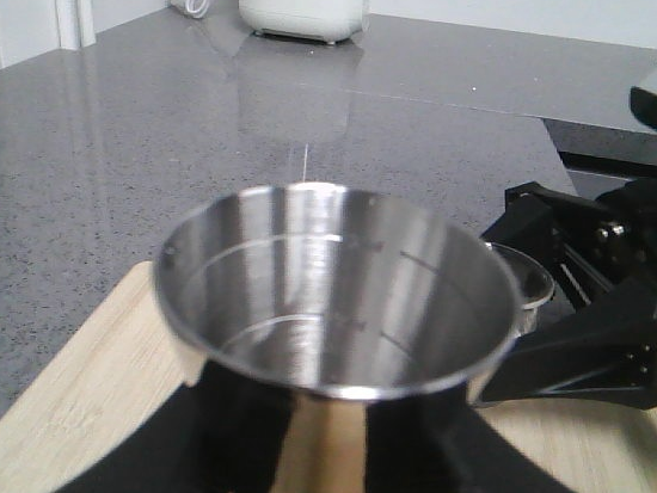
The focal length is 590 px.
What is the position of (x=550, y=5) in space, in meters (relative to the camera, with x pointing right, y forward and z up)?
(0.449, 1.190, 0.490)

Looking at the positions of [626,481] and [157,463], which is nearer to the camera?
[157,463]

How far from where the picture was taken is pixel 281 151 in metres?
0.554

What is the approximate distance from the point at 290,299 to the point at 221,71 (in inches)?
27.34

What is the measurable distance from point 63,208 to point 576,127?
0.591 meters

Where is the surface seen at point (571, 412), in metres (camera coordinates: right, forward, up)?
(0.110, 0.277, -0.075)

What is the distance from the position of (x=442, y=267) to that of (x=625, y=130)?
0.707 meters

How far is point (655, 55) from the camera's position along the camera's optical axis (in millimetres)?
1146

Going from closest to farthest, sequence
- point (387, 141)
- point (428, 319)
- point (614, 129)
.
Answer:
point (428, 319) → point (387, 141) → point (614, 129)

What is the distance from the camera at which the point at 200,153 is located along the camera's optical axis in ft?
1.734

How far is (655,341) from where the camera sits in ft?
0.747

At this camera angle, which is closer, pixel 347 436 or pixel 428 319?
pixel 347 436

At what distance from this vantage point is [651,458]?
25.8 cm

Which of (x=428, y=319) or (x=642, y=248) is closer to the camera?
(x=428, y=319)

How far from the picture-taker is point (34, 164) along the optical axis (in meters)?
0.475

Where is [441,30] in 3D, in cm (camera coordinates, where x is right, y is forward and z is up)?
(22.5, 116.2, 43.1)

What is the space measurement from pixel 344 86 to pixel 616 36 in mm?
754

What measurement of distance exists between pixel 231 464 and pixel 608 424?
0.781 ft

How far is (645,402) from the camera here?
0.247 m

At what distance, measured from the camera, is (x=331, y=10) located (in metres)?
0.908

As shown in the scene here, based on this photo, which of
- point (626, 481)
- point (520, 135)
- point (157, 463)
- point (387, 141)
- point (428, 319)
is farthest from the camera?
point (520, 135)

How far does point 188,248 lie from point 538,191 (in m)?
0.264

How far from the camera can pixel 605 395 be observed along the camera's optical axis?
0.247 meters
